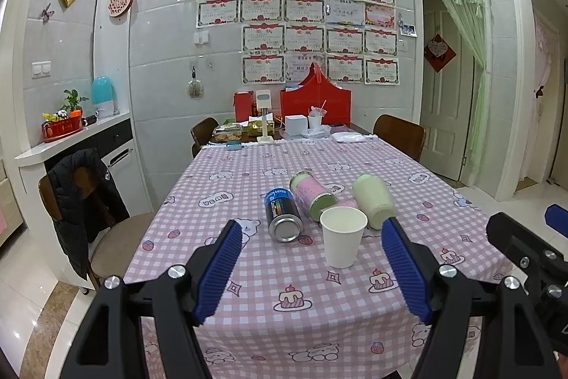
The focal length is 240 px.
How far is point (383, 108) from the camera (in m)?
1.695
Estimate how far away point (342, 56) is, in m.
1.514
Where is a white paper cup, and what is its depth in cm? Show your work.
Pixel: (344, 224)
Opposite edges: (323, 239), (362, 233)
Size in the image = sqrt((362 - 323)^2 + (239 - 233)^2) = 39 px
Real size ≈ 6.0 cm
Distance = focal length * real size / size in the image = 240 * 6.0 / 39 = 36.9 cm
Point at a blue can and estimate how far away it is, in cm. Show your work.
Pixel: (285, 226)
Opposite edges: (266, 217), (298, 213)
Size in the image = sqrt((298 - 266)^2 + (217 - 213)^2) = 32 px
Real size ≈ 6.0 cm
Distance = focal length * real size / size in the image = 240 * 6.0 / 32 = 45.0 cm
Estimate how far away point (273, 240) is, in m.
0.449
